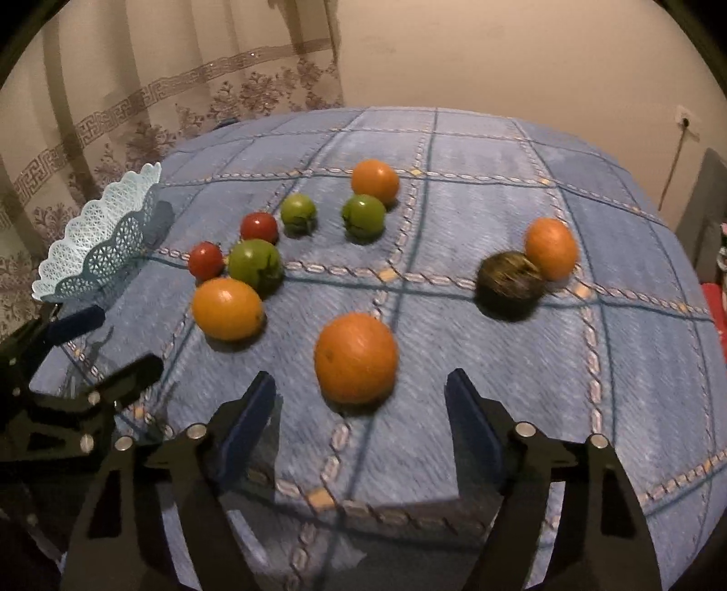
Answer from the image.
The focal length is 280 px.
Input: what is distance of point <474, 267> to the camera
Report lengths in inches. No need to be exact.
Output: 6in.
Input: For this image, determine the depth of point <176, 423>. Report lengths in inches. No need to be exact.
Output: 5in.
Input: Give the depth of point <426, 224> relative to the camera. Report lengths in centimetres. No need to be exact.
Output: 19cm.
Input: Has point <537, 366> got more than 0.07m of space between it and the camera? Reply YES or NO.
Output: YES.
